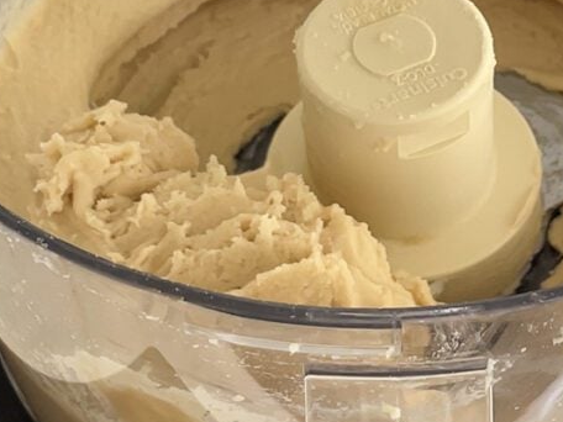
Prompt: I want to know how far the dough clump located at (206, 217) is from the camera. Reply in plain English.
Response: The dough clump located at (206, 217) sits 0.403 metres from the camera.

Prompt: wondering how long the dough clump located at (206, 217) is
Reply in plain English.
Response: The longest side of the dough clump located at (206, 217) is approximately 0.075 metres.

